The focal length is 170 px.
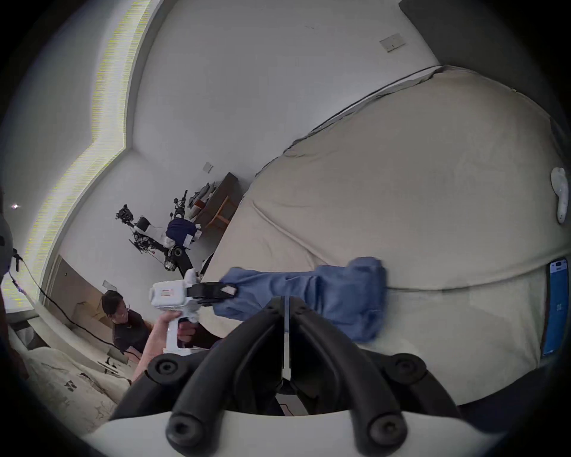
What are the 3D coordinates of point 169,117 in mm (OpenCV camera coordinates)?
(-1271, -1227, 1309)

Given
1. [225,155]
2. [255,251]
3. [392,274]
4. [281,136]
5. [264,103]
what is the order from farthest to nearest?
[225,155] → [281,136] → [264,103] → [255,251] → [392,274]

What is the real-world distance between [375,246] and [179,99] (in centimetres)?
198.1

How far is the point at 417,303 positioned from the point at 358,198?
1.044 feet

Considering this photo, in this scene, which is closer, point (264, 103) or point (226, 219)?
point (264, 103)

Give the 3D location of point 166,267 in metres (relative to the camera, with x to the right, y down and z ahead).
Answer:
(-1.218, 0.390, 1.430)

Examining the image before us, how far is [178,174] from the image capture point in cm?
205.9

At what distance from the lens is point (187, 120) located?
134.3cm

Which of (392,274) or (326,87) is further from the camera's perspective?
(326,87)

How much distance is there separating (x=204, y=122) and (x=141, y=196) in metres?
1.473

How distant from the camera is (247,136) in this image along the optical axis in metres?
1.415

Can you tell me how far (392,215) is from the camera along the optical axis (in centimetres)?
33.4

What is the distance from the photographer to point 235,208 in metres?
1.805

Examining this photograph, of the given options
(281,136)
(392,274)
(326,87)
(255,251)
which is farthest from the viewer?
(281,136)

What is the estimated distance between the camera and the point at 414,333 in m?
0.181

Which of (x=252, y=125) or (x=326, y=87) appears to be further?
(x=252, y=125)

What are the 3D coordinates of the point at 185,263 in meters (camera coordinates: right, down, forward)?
(-1.035, 0.357, 1.536)

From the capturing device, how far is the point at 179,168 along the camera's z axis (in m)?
1.967

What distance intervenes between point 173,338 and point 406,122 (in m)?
0.962

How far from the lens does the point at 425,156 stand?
0.324 m

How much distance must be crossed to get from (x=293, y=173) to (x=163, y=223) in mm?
2066

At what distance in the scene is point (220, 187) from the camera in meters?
1.733

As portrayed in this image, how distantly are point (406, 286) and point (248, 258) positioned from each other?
0.623m
